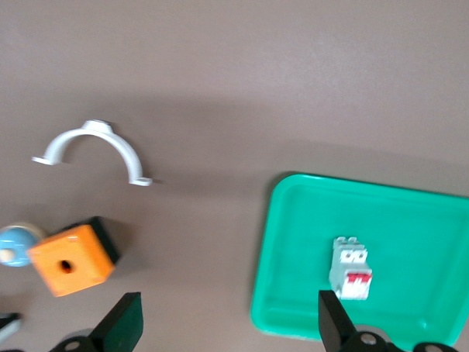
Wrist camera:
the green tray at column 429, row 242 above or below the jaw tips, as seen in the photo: above
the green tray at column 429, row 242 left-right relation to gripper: right
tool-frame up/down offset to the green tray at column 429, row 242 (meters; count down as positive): 0.056
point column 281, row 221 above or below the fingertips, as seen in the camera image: above
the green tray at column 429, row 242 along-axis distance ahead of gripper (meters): 0.278
